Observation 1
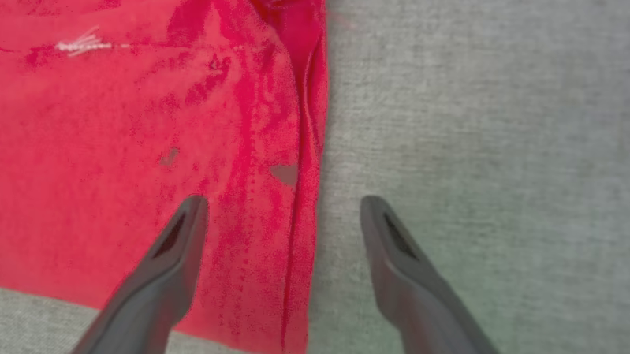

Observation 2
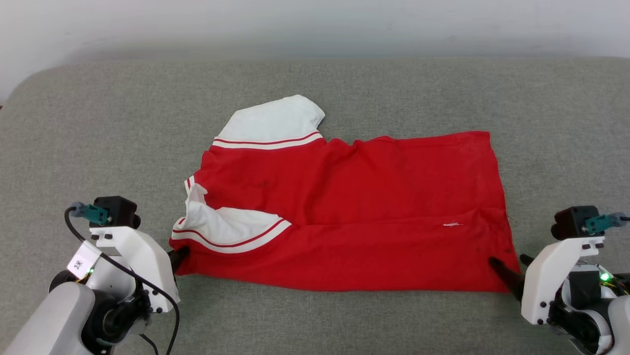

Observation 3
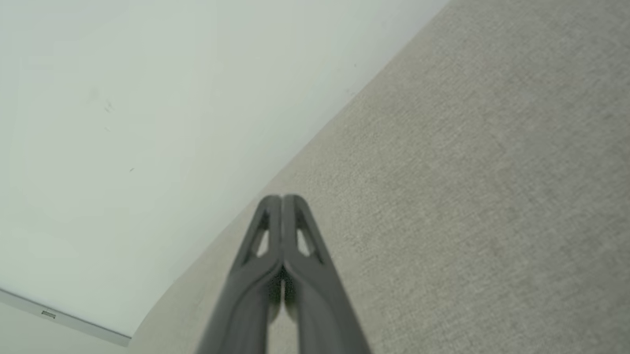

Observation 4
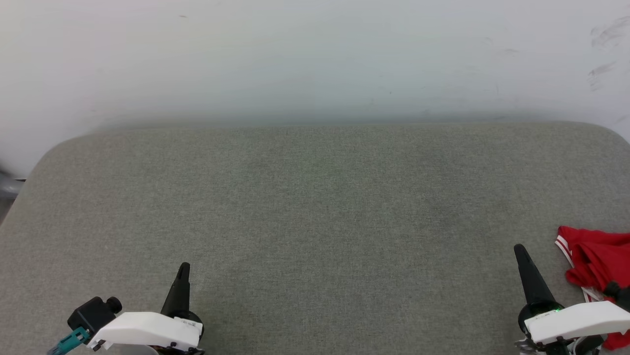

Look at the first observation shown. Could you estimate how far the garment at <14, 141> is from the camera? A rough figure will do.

The camera depth at the garment at <14, 141> is 0.13 m.

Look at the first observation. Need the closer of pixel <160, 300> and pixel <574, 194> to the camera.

Of pixel <160, 300> and pixel <574, 194>, the camera is closer to pixel <160, 300>.

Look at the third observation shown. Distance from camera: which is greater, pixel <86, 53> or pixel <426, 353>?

Given pixel <86, 53> and pixel <426, 353>, the farther one from the lens is pixel <86, 53>.

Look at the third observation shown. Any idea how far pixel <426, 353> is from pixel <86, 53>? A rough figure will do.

As the crow flies, pixel <426, 353> to pixel <86, 53> is 0.63 m.

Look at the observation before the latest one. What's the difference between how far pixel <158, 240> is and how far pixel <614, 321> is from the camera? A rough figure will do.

The depth of pixel <158, 240> exceeds that of pixel <614, 321> by 0.67 m.

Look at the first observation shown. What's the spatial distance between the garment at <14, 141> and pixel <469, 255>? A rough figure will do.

Taking depth into account, the garment at <14, 141> and pixel <469, 255> are 0.16 m apart.

